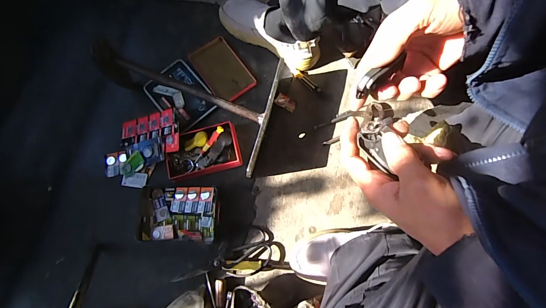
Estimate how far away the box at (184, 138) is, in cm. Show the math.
Edges: (165, 160), (238, 142)
Physical size ~ 16.5 cm
Apparent size = sqrt((238 - 165)**2 + (160 - 142)**2) = 75 px
Focal length ~ 300 px
Distance = focal length * physical size / apparent size = 300 * 16.5 / 75 = 66.0 cm
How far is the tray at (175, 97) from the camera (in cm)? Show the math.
Edges: (162, 70), (202, 119)
Physical size ~ 14.9 cm
Apparent size = sqrt((202 - 162)**2 + (119 - 70)**2) = 63 px
Distance = focal length * physical size / apparent size = 300 * 14.9 / 63 = 71.0 cm
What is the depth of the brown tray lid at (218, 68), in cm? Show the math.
Edges: (203, 45), (241, 95)
Physical size ~ 14.9 cm
Apparent size = sqrt((241 - 203)**2 + (95 - 45)**2) = 63 px
Distance = focal length * physical size / apparent size = 300 * 14.9 / 63 = 71.0 cm
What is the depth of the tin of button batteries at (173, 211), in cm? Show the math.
Edges: (139, 215), (218, 215)
Physical size ~ 16.7 cm
Apparent size = 218 - 139 = 79 px
Distance = focal length * physical size / apparent size = 300 * 16.7 / 79 = 63.4 cm
